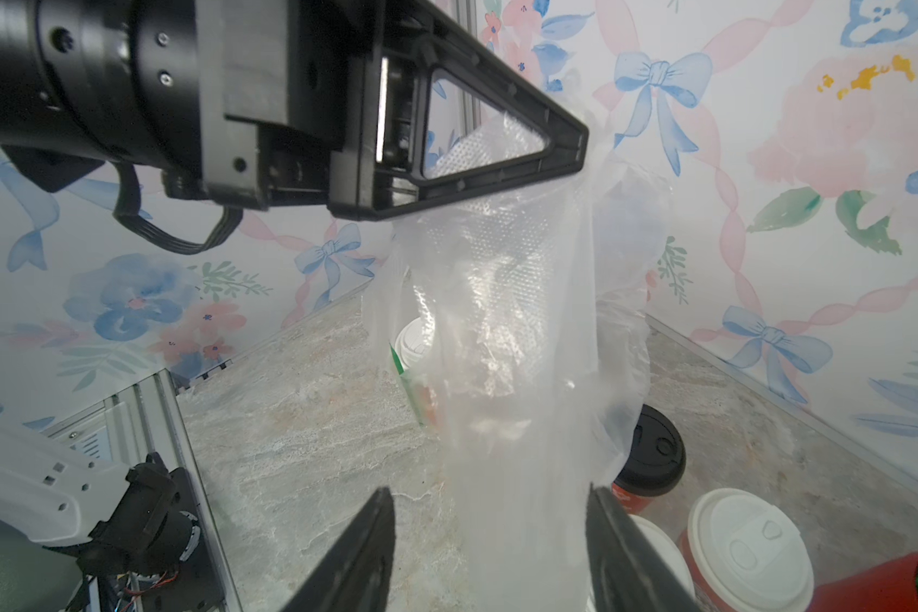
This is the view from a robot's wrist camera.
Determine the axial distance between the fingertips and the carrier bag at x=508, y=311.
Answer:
2.5 in
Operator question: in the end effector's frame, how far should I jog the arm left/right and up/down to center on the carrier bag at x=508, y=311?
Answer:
right 0.1 in / up 0.8 in
